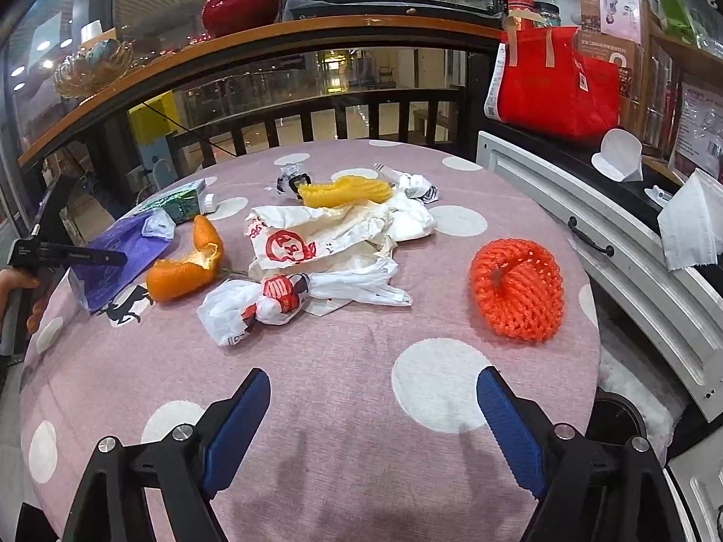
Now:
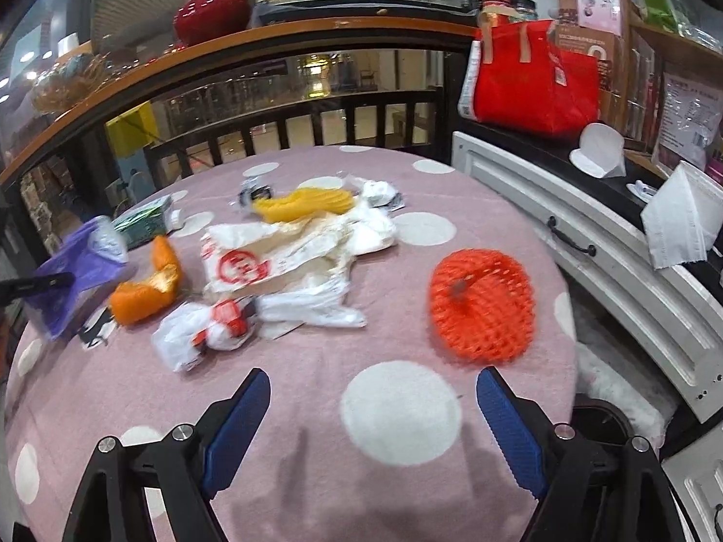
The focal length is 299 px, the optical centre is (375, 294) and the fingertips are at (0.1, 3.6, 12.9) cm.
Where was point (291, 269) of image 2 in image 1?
[339, 250]
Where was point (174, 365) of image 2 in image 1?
[219, 338]
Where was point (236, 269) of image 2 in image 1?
[283, 249]
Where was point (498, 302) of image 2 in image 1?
[533, 287]
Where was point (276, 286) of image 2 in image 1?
[322, 266]
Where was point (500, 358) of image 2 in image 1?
[534, 338]
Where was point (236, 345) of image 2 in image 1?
[285, 320]
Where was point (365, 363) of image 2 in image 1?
[412, 339]
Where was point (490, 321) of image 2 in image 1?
[526, 303]
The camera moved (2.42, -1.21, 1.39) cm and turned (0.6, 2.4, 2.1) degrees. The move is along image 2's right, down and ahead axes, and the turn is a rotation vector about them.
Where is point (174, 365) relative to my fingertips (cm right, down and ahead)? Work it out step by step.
Same point in image 1: (219, 338)
Lens distortion: too large to triangulate
Depth by eye: about 17.1 cm
Right of the camera: about -14.1 cm
Down from the camera: about 5.0 cm
From the fingertips = (right, down, depth) - fingertips = (-14.1, 5.0, 17.1) - (0.1, 3.6, 12.9) = (-14.2, 1.4, 4.2) cm
Is that point where the fingertips would close? no
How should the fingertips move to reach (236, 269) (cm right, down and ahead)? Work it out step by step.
Same point in image 1: (283, 249)
Lens distortion: too large to triangulate
Depth by eye: about 21.6 cm
Right of the camera: about -10.9 cm
Down from the camera: about -2.0 cm
From the fingertips = (right, down, depth) - fingertips = (-10.9, -2.0, 21.6) - (0.1, 3.6, 12.9) = (-11.0, -5.6, 8.7) cm
Is that point where the fingertips would close? no
